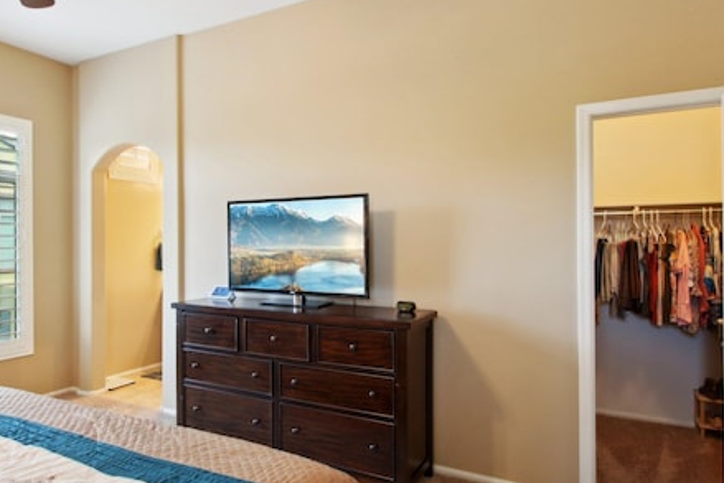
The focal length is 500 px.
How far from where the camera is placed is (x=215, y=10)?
3.51 m

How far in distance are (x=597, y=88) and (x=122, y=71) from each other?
12.0 feet

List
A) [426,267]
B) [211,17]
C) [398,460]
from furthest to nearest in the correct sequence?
[211,17] → [426,267] → [398,460]

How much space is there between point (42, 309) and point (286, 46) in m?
3.09

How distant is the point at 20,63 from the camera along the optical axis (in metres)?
4.02

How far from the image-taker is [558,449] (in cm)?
277

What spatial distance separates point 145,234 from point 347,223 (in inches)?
121

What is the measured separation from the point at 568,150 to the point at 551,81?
15.4 inches

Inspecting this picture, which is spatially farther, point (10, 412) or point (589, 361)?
point (589, 361)

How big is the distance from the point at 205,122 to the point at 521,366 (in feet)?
9.25

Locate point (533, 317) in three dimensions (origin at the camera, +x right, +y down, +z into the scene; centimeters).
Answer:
(92, 41, 281)

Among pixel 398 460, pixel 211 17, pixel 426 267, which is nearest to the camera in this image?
pixel 398 460

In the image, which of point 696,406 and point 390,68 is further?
point 696,406

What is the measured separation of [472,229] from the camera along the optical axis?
2.95 m

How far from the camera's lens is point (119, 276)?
15.9 feet

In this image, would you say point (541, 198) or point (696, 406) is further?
point (696, 406)

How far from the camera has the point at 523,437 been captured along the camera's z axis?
2.84 metres

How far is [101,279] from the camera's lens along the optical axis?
4393 millimetres

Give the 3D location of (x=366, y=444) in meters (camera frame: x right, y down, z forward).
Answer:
(0.02, 1.06, 2.64)

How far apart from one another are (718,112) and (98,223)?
5.10 metres

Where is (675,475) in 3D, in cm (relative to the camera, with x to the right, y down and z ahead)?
(179, 135, 306)

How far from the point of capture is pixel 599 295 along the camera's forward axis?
4.06 metres

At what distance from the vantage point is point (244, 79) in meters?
3.65
